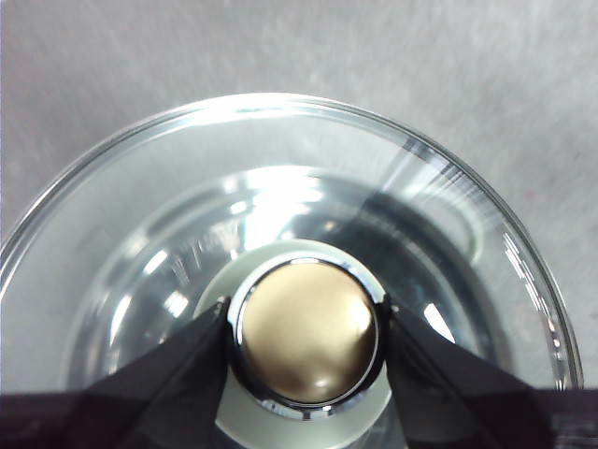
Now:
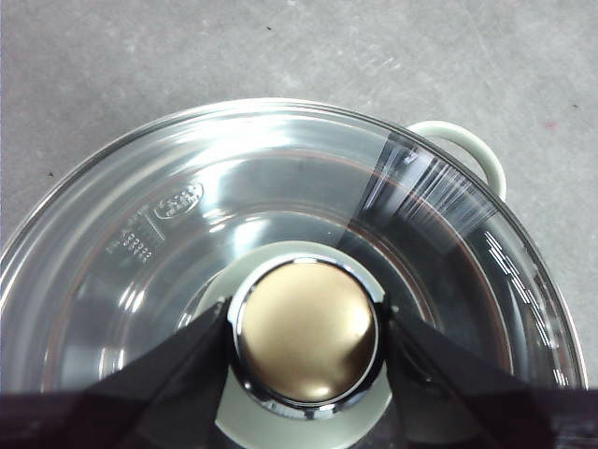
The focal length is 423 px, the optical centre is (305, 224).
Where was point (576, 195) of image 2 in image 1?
[551, 257]
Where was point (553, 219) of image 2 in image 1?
hidden
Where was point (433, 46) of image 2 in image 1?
[431, 120]
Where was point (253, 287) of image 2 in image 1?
moved
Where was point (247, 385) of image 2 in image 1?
moved
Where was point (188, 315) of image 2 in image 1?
hidden
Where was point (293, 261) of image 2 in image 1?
moved
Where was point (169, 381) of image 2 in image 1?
on the gripper
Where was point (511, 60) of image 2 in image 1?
[498, 137]
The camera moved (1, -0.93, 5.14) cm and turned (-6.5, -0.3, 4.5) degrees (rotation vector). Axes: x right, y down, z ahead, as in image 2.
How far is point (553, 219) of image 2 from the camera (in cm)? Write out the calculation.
Match in image 1: hidden, so can't triangulate
Depth by eye ≈ 36.9 cm
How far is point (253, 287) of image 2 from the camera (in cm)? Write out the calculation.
Match in image 1: it moved, so can't triangulate
Depth by eye ≈ 11.4 cm
